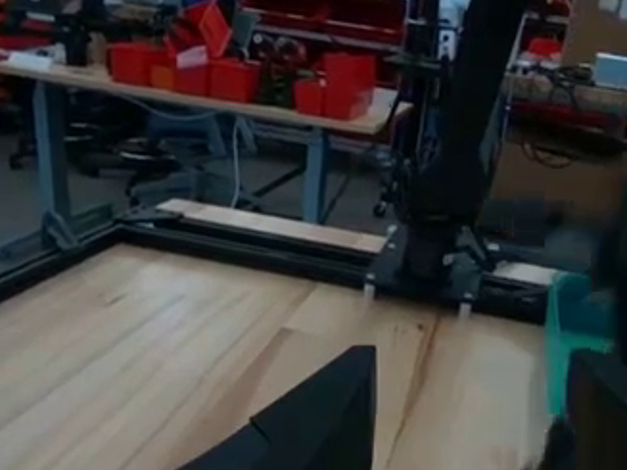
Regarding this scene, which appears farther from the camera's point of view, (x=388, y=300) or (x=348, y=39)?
(x=348, y=39)

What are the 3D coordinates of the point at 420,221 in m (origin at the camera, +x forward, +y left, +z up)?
(0.659, -0.116, 0.014)

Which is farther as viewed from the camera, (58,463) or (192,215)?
(192,215)

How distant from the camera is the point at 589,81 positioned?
2.19 metres

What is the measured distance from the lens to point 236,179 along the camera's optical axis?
344.0 cm

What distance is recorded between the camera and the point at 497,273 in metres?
0.75

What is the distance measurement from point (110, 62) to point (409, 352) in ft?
7.25

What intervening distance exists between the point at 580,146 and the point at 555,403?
2.26 meters

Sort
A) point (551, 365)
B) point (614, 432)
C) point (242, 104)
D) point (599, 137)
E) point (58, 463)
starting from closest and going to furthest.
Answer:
point (614, 432), point (58, 463), point (551, 365), point (242, 104), point (599, 137)

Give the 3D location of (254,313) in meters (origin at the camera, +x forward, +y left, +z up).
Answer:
(0.660, 0.059, -0.082)

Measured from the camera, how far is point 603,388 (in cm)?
8.2

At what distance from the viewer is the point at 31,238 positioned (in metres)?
3.24

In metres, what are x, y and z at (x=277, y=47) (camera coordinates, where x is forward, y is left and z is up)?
(2.270, 0.115, 0.653)

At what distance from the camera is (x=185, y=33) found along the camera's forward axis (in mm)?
2402

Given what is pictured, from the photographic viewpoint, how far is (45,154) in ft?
10.18

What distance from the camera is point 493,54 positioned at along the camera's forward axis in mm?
519

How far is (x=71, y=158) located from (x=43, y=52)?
125.3 cm

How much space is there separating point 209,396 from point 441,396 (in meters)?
0.20

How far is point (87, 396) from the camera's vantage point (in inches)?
20.22

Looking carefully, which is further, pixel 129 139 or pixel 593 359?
pixel 129 139

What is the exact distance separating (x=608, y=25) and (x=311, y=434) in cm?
270.3

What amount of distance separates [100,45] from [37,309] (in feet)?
7.78

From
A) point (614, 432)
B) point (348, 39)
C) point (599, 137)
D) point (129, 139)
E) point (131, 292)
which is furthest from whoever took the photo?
point (129, 139)
